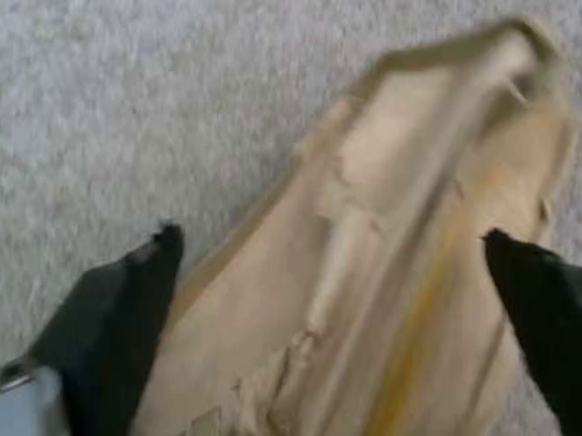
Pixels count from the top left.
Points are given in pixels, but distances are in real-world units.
- How far do you reckon the spot at pixel (348, 65) is from the spot at pixel (212, 94)?
- My estimate is 2.3 inches.
- Let me check the distance from the spot at pixel (198, 365) to the spot at pixel (244, 316).
- ~0.7 inches
- Tell me how far into the scene the spot at pixel (225, 264) sits, measured from the camera.
- Roughly 5.8 inches.
